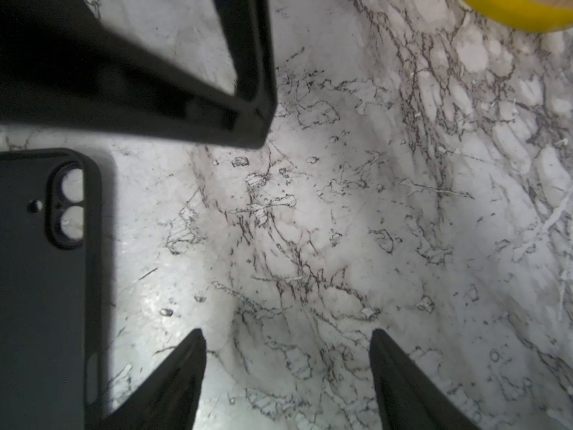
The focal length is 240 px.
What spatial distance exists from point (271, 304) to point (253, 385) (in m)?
0.036

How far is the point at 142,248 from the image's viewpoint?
12.2 centimetres

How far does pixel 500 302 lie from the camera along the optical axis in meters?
0.135

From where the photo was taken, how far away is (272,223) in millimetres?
129

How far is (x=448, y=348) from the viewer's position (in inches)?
5.12

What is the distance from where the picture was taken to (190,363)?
0.267ft

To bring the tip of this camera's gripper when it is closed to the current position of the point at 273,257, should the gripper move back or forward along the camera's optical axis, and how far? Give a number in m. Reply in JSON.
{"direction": "forward", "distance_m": 0.031}

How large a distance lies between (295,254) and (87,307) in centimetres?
9.7

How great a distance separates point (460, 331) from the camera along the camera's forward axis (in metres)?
0.132

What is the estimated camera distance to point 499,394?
13.0 centimetres

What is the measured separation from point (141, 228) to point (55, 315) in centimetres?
5.0

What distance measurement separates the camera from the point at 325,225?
0.432 ft

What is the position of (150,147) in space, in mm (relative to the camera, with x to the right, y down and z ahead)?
(-73, -34, 128)

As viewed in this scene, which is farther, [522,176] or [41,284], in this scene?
[522,176]

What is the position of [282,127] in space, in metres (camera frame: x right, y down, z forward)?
(-0.002, -0.047, 0.136)

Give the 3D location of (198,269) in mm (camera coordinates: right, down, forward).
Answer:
(-45, 26, 124)

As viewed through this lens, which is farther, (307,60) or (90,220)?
(307,60)

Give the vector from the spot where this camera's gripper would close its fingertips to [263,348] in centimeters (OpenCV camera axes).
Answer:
(-1.2, 1.5, 2.6)

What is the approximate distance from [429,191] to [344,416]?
121 mm

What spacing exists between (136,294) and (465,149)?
199mm

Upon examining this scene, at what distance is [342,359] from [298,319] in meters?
0.030

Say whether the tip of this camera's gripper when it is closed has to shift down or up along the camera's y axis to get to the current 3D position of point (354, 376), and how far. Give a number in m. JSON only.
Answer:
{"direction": "down", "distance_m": 0.029}

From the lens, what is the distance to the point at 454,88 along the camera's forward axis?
0.148 metres

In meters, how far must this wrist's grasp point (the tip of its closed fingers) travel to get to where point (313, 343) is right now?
0.035
